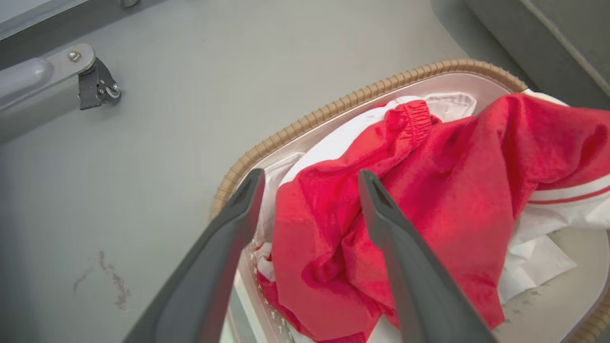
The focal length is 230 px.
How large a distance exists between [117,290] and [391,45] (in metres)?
0.545

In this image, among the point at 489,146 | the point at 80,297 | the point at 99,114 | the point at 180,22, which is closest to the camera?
the point at 489,146

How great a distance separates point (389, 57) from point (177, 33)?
1.202ft

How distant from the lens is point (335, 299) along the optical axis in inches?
6.61

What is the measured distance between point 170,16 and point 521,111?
517 mm

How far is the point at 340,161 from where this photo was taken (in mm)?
175

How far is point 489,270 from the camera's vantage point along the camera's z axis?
0.167m

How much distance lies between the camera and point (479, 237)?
157 millimetres

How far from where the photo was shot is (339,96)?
0.364m

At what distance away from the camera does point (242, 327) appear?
0.890ft

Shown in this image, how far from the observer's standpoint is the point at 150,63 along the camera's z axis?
375mm

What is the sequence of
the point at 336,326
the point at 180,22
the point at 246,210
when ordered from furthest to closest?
the point at 180,22 → the point at 336,326 → the point at 246,210

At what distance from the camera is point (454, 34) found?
0.404 m

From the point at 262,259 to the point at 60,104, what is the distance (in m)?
0.428

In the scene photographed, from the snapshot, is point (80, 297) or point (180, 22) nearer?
point (80, 297)

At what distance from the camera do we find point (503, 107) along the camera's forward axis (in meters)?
0.163

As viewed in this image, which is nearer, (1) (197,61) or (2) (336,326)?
(2) (336,326)

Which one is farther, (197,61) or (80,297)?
(197,61)

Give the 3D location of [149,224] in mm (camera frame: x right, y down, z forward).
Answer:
(-212, 83, 306)

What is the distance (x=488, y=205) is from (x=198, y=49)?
44.0cm

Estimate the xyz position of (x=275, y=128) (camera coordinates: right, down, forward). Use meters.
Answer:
(-0.046, -0.052, 0.347)

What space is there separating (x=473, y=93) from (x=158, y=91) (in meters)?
0.423

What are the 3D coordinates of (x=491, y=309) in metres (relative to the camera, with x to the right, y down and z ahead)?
(0.142, 0.113, 0.170)
